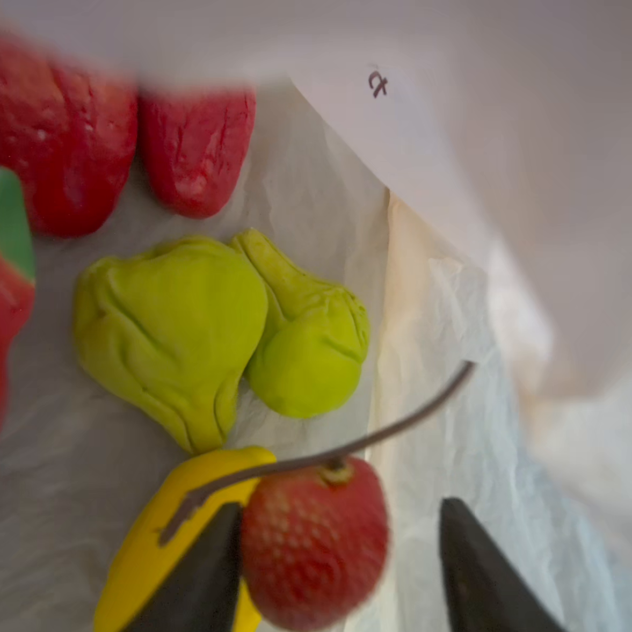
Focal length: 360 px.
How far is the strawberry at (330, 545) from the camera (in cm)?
8.2
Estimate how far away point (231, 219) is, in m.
0.187
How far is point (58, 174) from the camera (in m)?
0.119
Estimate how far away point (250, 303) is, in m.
0.133
